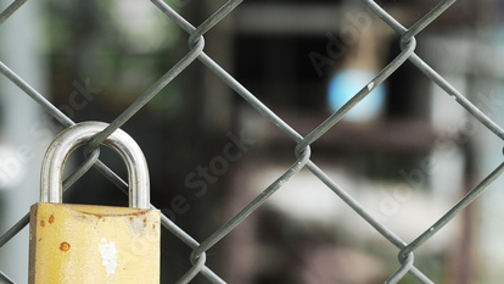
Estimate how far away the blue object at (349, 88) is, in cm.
177.1
